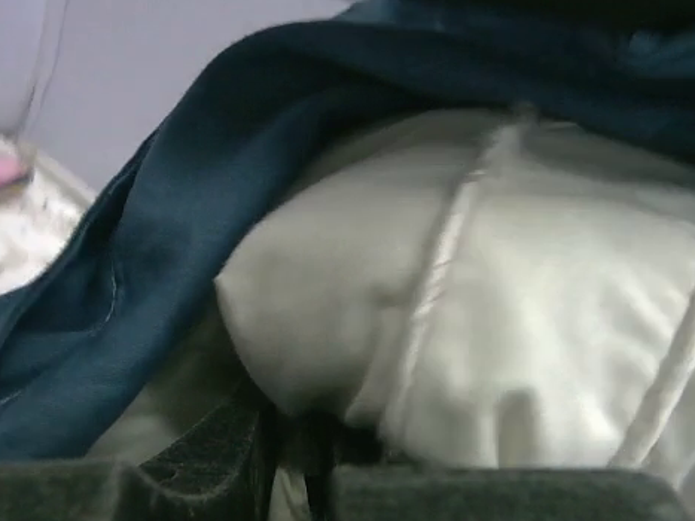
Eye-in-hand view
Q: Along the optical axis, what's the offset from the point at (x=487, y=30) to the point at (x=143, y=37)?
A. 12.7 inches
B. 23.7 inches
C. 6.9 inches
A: B
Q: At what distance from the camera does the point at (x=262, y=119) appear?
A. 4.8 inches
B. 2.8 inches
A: A
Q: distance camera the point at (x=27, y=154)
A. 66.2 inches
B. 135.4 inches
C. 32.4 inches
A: C
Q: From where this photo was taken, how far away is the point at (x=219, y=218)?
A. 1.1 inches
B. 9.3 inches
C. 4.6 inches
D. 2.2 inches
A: C
